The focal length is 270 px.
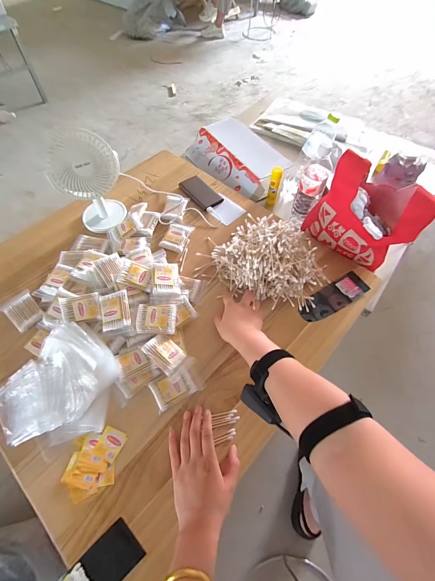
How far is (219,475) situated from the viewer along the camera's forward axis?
42.1 cm

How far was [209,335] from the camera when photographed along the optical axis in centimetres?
57.4

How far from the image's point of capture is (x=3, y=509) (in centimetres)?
83.9

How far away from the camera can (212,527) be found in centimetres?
38.3

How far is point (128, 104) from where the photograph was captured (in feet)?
6.50

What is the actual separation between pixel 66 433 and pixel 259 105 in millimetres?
1311

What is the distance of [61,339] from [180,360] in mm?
228

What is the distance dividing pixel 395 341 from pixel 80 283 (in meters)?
1.24

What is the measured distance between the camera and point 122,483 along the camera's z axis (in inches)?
17.52

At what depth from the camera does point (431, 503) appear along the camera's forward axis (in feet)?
0.67

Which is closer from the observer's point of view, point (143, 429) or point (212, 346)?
point (143, 429)

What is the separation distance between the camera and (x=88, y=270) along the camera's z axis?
594 millimetres

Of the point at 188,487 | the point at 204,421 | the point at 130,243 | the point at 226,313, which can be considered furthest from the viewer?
the point at 130,243

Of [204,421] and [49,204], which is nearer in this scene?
[204,421]

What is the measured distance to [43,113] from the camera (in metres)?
1.89

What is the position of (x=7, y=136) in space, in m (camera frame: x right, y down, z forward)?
(-1.323, -0.970, 1.724)

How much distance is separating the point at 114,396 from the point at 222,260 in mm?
346

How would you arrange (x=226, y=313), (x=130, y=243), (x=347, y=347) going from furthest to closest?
(x=347, y=347), (x=130, y=243), (x=226, y=313)

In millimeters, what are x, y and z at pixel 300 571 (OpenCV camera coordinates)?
(229, 775, 754)

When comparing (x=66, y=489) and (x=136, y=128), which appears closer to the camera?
(x=66, y=489)

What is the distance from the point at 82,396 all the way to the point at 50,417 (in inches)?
2.38

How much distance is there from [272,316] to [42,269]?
55.6 cm

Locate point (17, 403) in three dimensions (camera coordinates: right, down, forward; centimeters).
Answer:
(-35.8, 20.2, 48.9)
